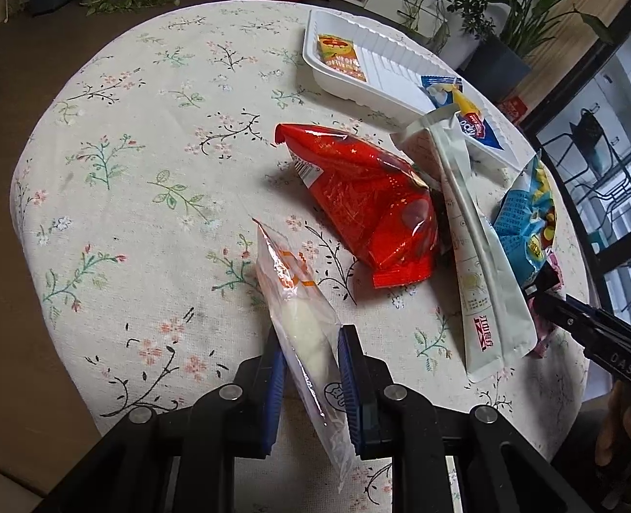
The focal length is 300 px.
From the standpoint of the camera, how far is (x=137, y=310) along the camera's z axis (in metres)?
0.116

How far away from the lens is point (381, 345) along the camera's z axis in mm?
152

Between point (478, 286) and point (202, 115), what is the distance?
0.684ft

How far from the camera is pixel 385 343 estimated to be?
0.506 ft

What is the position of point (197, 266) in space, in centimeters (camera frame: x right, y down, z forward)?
(-5.6, 0.5, 13.6)

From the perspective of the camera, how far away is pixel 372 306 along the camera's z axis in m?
0.162

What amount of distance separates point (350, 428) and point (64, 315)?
5.07 inches

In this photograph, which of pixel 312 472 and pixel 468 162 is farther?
pixel 468 162

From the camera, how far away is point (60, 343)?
9.4 cm

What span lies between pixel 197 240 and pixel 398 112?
0.672ft

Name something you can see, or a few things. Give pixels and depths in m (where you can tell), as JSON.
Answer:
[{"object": "white snack", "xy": [302, 322], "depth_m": 0.113}, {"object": "red bag", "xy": [370, 200], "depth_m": 0.152}, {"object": "tray", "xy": [384, 89]}, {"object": "long white bag", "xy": [477, 259], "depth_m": 0.153}]

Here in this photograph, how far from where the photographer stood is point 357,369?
0.296 ft

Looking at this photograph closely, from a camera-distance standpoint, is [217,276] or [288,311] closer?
[288,311]

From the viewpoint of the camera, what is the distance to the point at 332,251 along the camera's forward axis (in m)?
0.169

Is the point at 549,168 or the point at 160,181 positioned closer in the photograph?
the point at 160,181

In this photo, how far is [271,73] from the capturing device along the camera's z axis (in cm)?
23.4

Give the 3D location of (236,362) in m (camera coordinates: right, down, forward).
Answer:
(-0.035, 0.046, 0.123)

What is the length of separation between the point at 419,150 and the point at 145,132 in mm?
177
